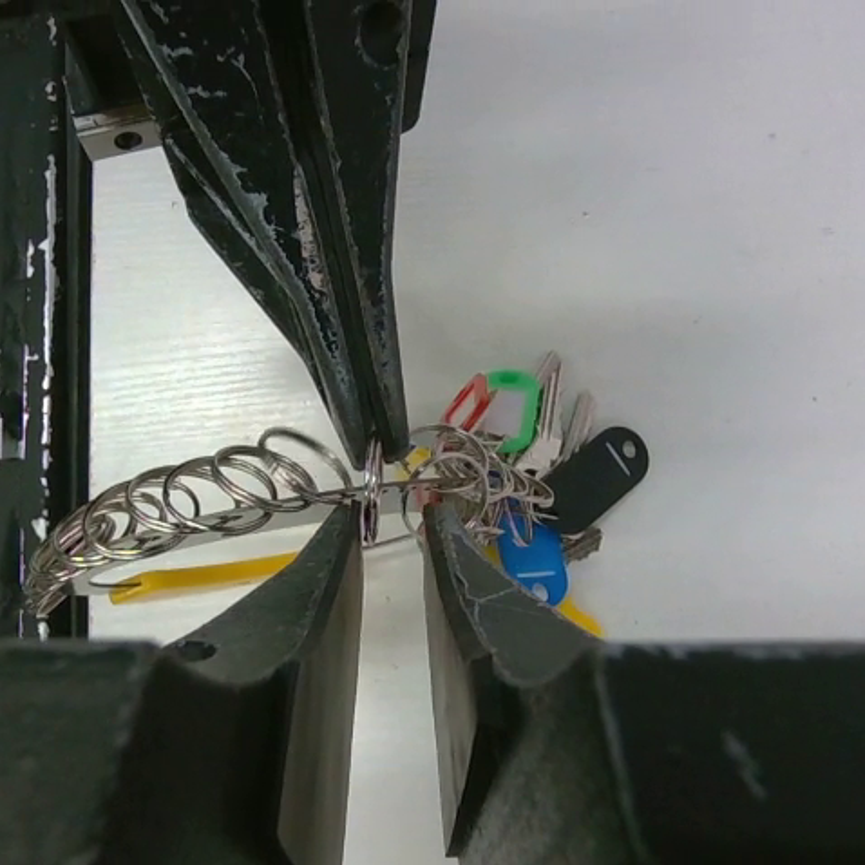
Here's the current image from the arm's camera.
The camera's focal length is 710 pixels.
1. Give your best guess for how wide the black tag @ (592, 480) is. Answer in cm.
roughly 2.1 cm
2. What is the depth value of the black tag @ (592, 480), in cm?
Its depth is about 24.0 cm.
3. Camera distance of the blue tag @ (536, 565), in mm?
It's about 226 mm away.
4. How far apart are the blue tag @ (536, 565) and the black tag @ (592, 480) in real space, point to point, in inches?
My estimate is 1.5 in.
